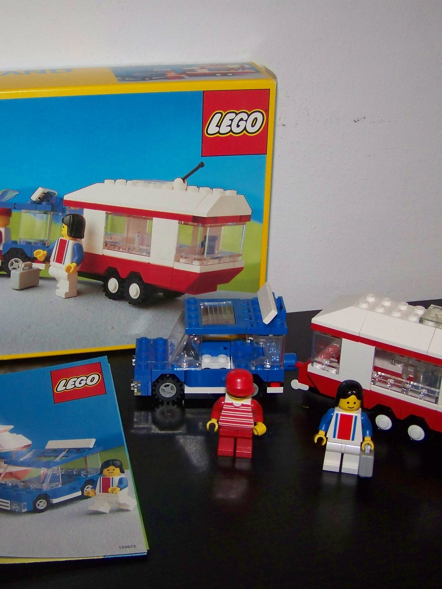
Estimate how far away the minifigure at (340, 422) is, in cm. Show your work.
Opposite edges: (345, 380), (345, 473)
Real span ≈ 4.0 cm
Span in pixels = 473 - 380 = 93 px
Focal length ≈ 860 px
Distance = focal length × real span / span in pixels = 860 × 4.0 / 93 = 37.0 cm
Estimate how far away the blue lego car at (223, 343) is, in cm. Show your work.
Opposite edges: (134, 371), (297, 358)
Real span ≈ 8.1 cm
Span in pixels = √((297 - 134)² + (371 - 358)²) = 164 px
Distance = focal length × real span / span in pixels = 860 × 8.1 / 164 = 42.5 cm
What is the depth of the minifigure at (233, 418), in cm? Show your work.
Opposite edges: (248, 371), (218, 455)
Real span ≈ 3.9 cm
Span in pixels = √((248 - 218)² + (455 - 371)²) = 89 px
Distance = focal length × real span / span in pixels = 860 × 3.9 / 89 = 37.7 cm
